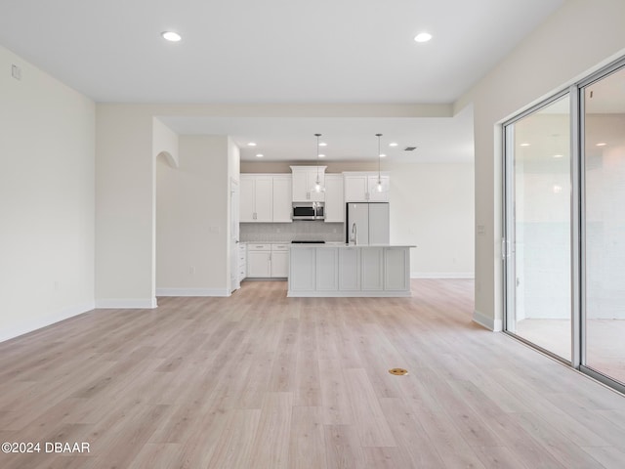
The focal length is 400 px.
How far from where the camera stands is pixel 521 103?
396 centimetres

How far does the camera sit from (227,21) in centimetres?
352

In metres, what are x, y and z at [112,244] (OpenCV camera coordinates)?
(-2.91, 0.15, 5.80)

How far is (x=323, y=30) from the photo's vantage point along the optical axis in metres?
3.68

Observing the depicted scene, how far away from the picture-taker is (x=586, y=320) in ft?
10.3

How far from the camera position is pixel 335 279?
6875mm

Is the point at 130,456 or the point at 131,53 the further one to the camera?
the point at 131,53

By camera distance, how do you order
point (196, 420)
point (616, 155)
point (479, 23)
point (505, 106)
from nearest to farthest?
point (196, 420) < point (616, 155) < point (479, 23) < point (505, 106)

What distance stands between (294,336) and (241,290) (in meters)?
3.57

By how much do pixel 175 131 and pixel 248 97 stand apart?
72.9 inches

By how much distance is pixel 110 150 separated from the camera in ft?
19.1

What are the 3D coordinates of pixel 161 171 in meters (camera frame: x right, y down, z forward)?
(-2.65, -1.11, 7.00)

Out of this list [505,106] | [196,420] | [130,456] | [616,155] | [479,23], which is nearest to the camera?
[130,456]

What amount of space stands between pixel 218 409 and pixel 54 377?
1.48 m

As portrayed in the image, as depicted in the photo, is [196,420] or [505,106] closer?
[196,420]

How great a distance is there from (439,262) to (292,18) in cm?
755

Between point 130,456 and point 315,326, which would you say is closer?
point 130,456

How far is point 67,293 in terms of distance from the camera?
513 cm

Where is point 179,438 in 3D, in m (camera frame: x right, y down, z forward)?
(-0.71, 1.08, 2.11)

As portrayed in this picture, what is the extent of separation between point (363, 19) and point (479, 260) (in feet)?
10.2

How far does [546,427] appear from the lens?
2232mm

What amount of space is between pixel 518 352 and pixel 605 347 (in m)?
0.84

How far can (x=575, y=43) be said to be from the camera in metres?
3.12
